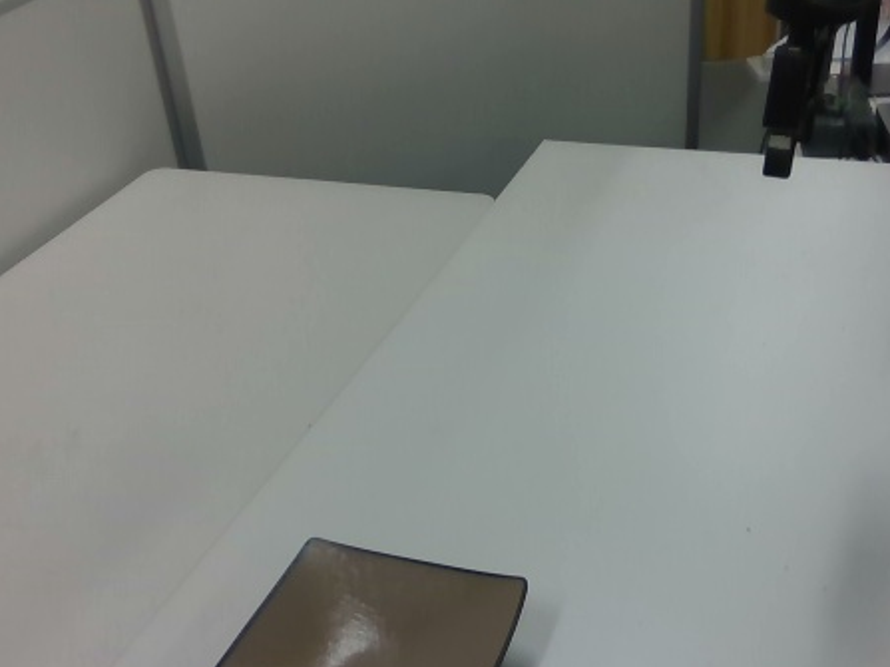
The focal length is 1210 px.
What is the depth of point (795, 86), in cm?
91.6
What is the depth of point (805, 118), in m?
1.04
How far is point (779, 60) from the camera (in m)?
0.91
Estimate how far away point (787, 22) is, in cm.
92.8
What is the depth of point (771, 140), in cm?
95.9
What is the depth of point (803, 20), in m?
0.92
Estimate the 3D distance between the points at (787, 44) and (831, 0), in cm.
4.3
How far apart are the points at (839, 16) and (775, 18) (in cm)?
4.7
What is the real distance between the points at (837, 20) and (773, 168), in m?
0.12
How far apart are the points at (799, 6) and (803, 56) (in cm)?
4.2
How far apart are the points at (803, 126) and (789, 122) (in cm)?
12.4
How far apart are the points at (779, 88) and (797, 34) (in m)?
0.05
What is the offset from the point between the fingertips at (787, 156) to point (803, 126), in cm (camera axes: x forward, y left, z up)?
2.5, -2.0, 3.2
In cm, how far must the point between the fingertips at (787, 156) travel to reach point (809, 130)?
4.6
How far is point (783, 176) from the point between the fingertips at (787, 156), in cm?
5.0
